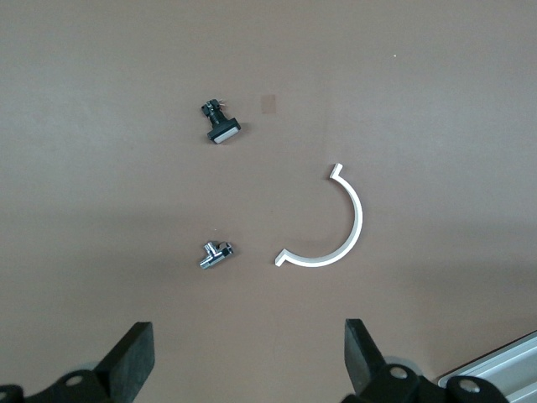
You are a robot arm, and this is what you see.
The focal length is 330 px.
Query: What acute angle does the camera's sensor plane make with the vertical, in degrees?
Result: 84°
